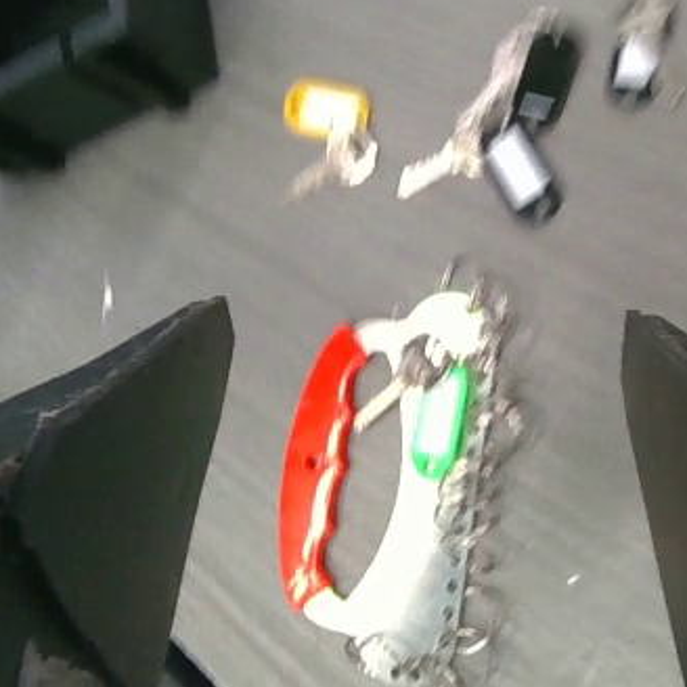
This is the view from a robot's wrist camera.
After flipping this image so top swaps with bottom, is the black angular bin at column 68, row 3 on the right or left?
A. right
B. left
B
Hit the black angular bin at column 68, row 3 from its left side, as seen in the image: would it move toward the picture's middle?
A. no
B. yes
B
